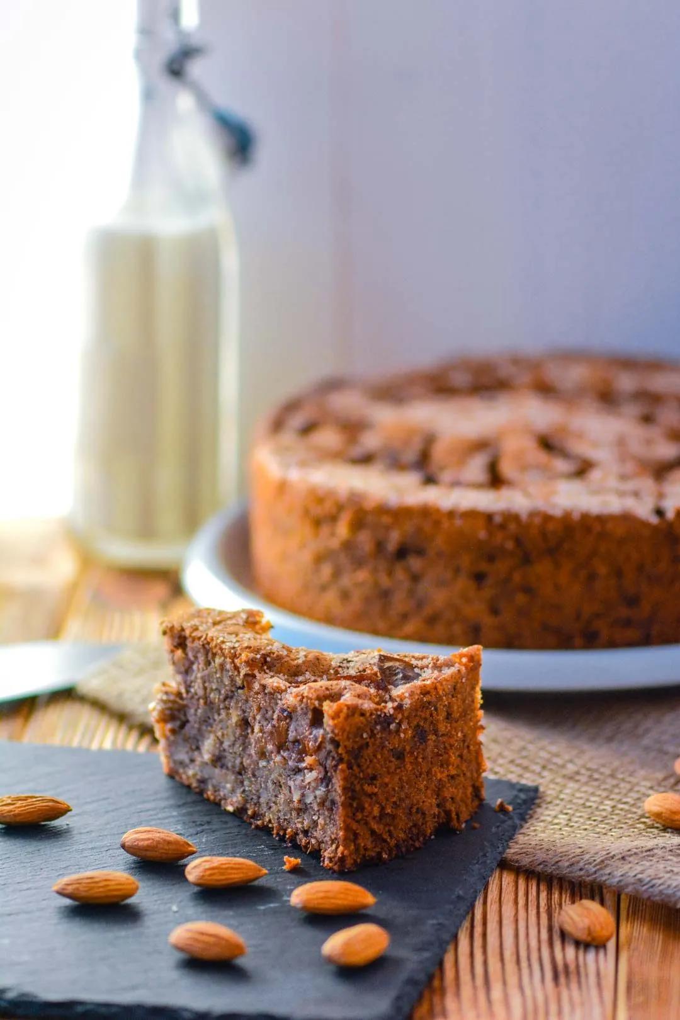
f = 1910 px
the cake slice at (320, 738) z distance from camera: 0.541m.
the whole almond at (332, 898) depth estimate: 0.518m.
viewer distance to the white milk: 0.848m.
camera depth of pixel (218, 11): 0.916m.
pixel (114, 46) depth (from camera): 0.928m.
